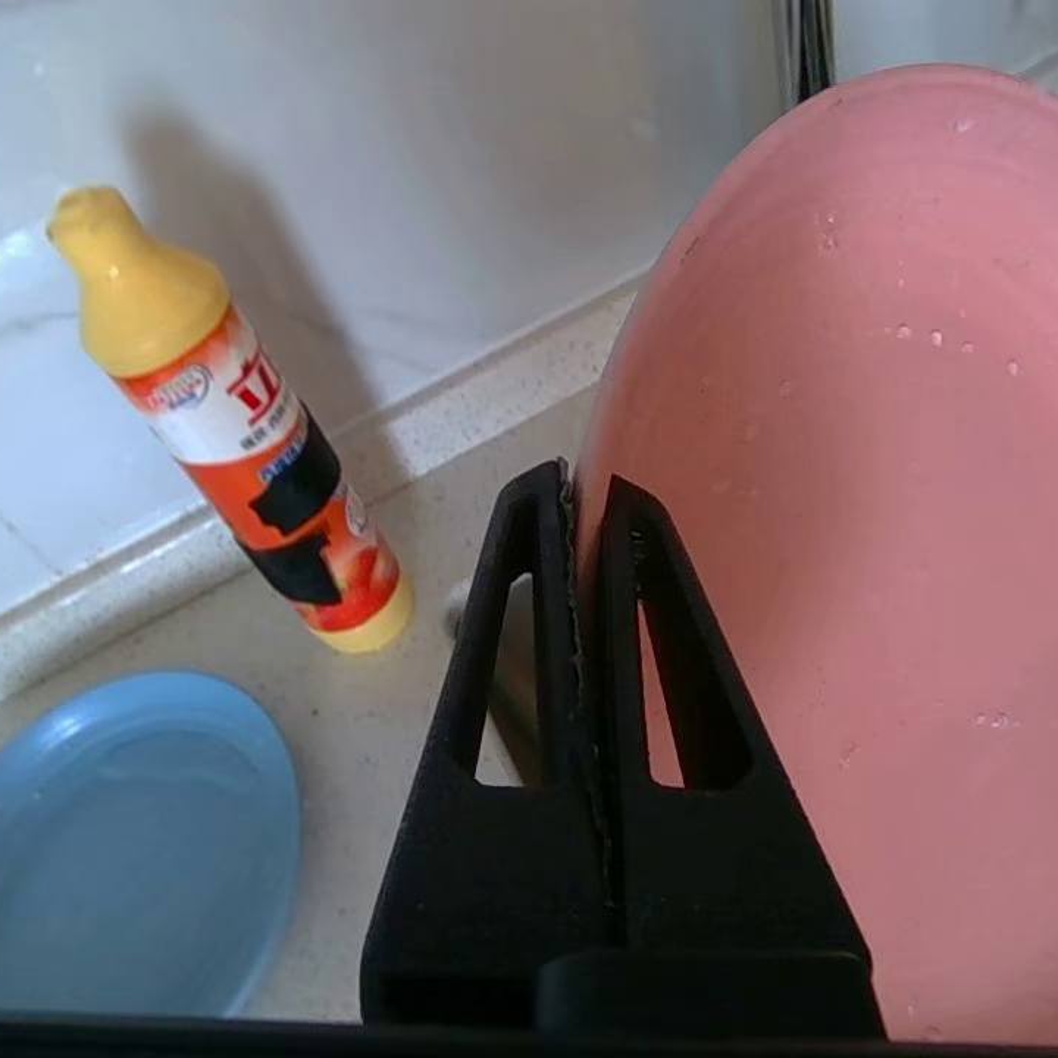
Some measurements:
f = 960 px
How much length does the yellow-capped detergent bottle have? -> 24.5 centimetres
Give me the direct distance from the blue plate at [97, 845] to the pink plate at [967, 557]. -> 41.0 centimetres
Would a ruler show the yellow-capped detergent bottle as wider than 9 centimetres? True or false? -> false
